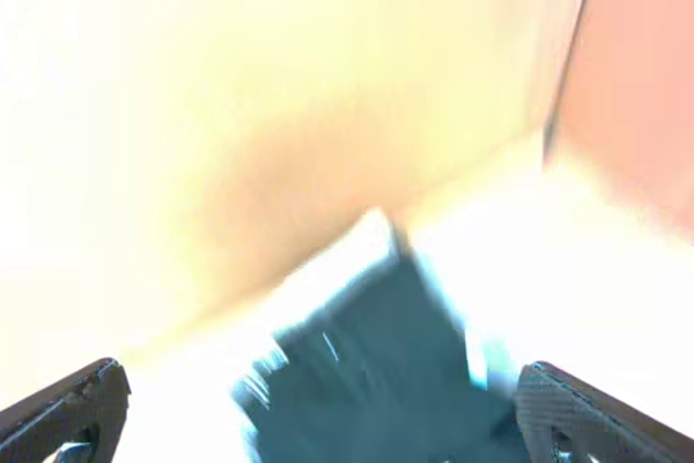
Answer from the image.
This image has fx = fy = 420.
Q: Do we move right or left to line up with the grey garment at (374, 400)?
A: Right.
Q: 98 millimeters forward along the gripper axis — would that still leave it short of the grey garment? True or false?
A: True.
